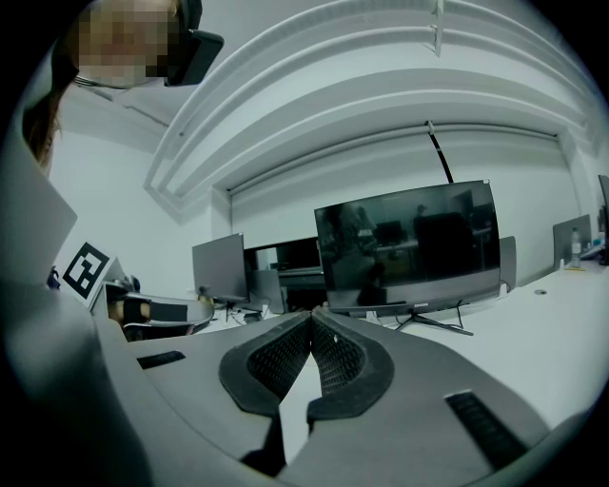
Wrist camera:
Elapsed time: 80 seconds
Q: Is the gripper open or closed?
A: nearly closed, tips together
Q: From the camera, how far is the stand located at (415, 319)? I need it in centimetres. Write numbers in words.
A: forty-one centimetres
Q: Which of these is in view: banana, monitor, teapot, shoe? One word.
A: Monitor
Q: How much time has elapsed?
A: 80 seconds
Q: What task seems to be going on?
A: No clear task is visible; the empty gripper is just facing a desk with monitors.
